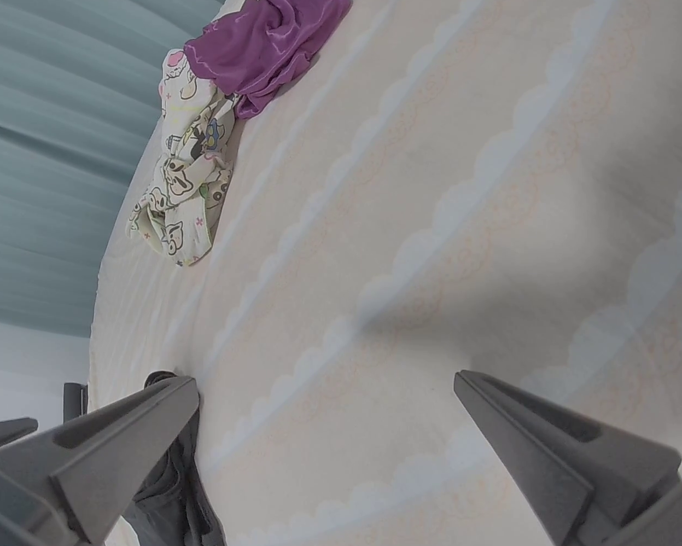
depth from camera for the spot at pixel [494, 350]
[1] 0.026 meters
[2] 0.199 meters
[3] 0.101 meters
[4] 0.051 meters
3
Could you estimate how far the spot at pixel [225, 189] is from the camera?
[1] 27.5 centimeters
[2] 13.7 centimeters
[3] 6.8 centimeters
1
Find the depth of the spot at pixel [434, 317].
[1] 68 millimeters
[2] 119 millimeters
2
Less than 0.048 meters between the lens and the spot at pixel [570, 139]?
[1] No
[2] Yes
1
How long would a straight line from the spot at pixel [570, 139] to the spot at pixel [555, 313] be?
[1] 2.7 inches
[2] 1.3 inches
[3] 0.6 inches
1
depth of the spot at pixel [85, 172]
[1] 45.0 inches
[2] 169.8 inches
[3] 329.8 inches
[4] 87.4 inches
1
